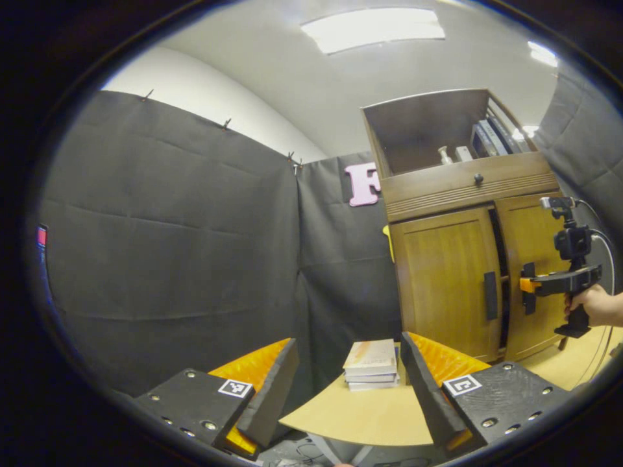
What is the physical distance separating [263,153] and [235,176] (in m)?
0.465

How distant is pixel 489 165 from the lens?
0.444 meters

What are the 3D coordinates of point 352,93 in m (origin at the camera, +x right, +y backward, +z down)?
(0.415, -2.033, -2.016)

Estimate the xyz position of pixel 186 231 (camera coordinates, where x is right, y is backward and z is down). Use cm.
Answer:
(-60.4, -87.0, -1.5)

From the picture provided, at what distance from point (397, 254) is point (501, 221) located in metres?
0.360

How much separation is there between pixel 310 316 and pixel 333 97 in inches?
109.57

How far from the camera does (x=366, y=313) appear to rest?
3.943ft

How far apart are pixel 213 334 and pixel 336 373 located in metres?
0.974

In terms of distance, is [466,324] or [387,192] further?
[387,192]

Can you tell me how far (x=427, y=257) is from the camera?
53.5 centimetres

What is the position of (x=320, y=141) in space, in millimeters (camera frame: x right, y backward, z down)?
(87, -2955, -1637)

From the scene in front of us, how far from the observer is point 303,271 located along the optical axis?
1434 millimetres

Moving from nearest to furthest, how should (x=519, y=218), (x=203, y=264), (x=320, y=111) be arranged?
(x=519, y=218) → (x=203, y=264) → (x=320, y=111)

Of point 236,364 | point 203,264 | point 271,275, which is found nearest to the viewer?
point 236,364

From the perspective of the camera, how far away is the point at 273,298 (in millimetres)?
1137

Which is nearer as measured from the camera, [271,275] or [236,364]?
[236,364]

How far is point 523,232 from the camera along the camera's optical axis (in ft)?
1.248

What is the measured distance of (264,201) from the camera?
1395mm

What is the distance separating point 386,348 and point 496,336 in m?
0.473

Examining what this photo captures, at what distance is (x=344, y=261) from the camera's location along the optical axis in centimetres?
132.9

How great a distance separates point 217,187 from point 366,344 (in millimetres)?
1235

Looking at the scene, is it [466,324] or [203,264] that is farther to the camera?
[203,264]

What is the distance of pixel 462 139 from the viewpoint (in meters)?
0.839
